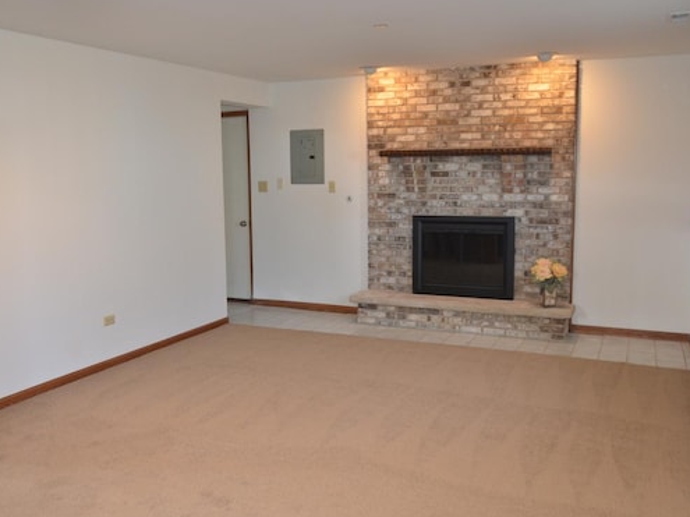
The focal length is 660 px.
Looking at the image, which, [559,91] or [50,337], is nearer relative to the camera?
[50,337]

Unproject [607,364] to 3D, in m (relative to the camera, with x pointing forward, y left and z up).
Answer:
(5.07, -1.99, -0.80)

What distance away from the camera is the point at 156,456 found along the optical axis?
3.47 m

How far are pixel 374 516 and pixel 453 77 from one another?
4.36 meters

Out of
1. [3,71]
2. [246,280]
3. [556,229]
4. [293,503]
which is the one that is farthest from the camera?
[246,280]

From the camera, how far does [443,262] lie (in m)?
6.42

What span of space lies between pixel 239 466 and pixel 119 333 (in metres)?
2.21

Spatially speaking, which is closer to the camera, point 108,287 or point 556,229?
point 108,287

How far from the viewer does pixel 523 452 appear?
352 centimetres

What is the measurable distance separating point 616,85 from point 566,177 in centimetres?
86

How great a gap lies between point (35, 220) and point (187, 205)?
1.61m

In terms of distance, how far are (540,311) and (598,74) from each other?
210cm

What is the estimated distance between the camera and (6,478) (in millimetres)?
3222

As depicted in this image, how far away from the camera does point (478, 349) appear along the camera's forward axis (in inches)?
217

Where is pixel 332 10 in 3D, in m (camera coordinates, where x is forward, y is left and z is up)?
(3.64, 0.07, 1.39)

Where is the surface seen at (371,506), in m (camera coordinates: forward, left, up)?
(2.97, -0.12, -1.11)

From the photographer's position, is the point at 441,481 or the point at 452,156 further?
the point at 452,156

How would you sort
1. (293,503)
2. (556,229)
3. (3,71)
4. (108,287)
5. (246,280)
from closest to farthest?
(293,503) → (3,71) → (108,287) → (556,229) → (246,280)

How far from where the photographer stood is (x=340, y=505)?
298cm

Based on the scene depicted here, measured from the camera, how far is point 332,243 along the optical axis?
6.91m

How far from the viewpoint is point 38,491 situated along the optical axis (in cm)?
310

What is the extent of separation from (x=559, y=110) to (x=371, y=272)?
2.36 metres

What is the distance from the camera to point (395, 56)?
5.28m
